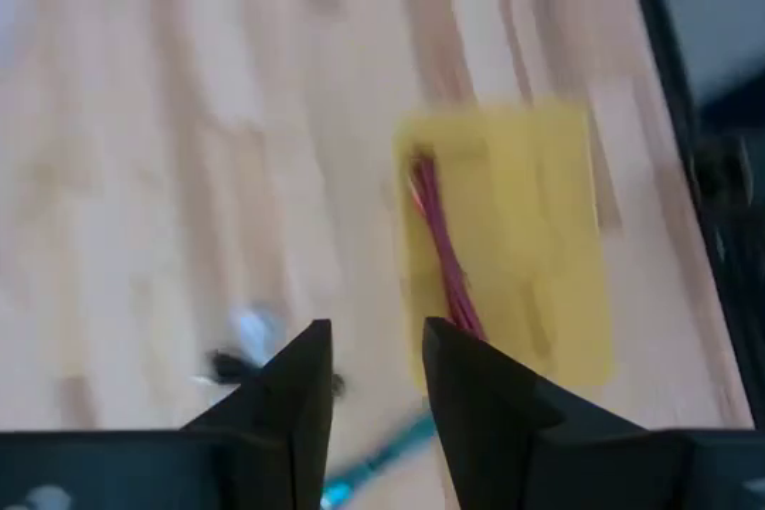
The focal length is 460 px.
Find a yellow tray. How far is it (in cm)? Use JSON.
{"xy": [509, 150], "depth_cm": 35.9}
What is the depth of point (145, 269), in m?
0.38
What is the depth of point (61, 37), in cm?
39.5
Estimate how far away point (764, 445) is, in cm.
3.4
